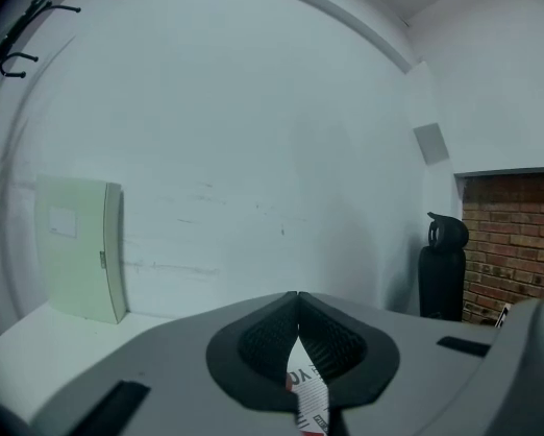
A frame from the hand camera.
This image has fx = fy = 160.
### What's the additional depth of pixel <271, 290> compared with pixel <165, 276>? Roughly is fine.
Around 0.07 m deeper.

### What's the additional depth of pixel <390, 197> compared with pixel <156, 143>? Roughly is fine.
Around 0.23 m deeper.

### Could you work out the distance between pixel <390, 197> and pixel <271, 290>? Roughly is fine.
I get 0.59 m.

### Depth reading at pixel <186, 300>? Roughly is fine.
Pixel <186, 300> sits about 0.36 m away.

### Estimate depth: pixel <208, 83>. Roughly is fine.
Roughly 0.34 m from the viewpoint.

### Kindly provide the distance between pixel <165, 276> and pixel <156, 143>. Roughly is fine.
0.32 m

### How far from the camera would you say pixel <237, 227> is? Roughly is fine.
That's 0.39 m.

